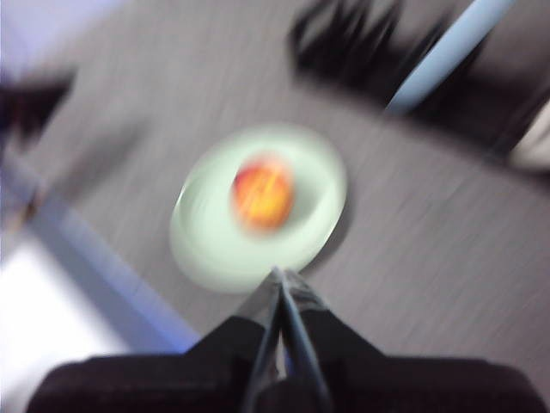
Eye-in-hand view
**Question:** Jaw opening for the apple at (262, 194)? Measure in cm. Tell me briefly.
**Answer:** The apple at (262, 194) has a width of 6.6 cm.

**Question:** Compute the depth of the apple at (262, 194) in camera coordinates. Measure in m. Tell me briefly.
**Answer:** The camera sees the apple at (262, 194) at a depth of 0.401 m.

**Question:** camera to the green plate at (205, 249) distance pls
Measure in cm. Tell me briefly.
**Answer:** The distance from the camera to the green plate at (205, 249) is 45.2 cm.

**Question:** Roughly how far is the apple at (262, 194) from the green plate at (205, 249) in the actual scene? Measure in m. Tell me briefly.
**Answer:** The 3D distance between the apple at (262, 194) and the green plate at (205, 249) comes to 0.107 m.

